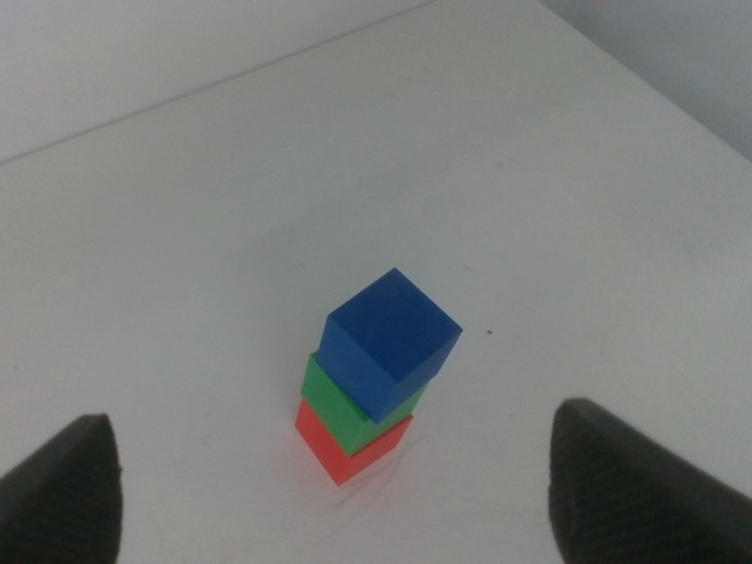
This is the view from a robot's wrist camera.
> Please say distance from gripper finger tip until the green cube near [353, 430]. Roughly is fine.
29 cm
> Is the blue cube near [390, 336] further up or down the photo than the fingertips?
Up
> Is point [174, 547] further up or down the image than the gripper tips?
Down
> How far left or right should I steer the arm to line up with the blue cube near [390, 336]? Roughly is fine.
Right: 3 cm
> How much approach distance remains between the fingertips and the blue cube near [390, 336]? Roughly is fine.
22 cm
